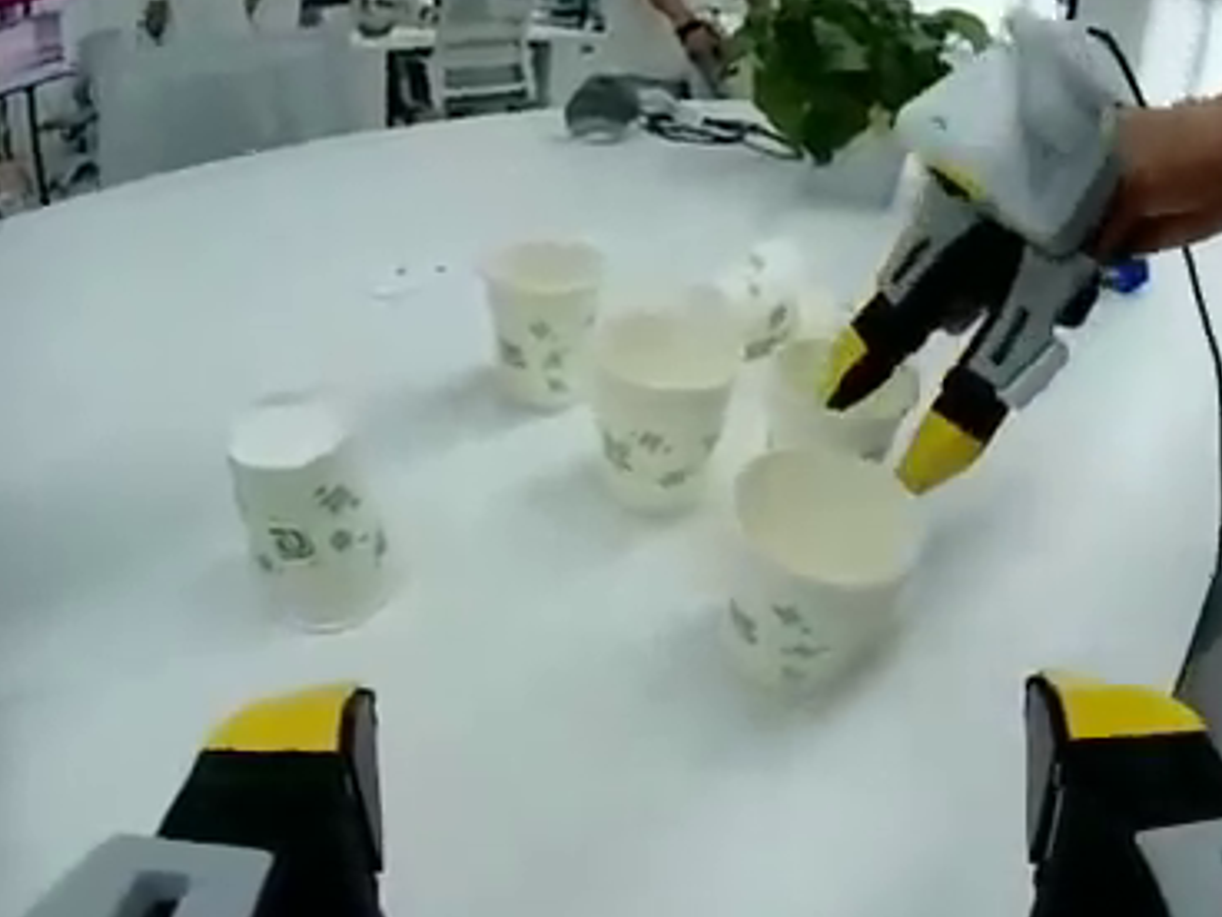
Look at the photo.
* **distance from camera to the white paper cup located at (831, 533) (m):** 0.24
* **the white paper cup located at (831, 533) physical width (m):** 0.06
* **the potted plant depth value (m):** 0.76
